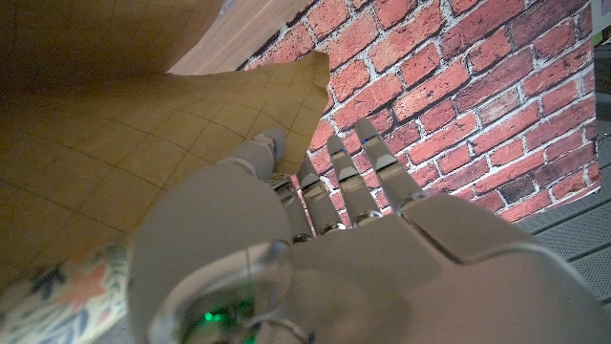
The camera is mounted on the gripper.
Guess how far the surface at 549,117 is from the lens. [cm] approximately 57.0 cm
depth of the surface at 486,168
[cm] approximately 63.0 cm
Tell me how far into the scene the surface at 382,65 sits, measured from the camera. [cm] approximately 52.6 cm
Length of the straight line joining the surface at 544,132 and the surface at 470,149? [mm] approximately 195 mm
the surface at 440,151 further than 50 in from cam no
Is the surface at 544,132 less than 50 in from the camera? yes
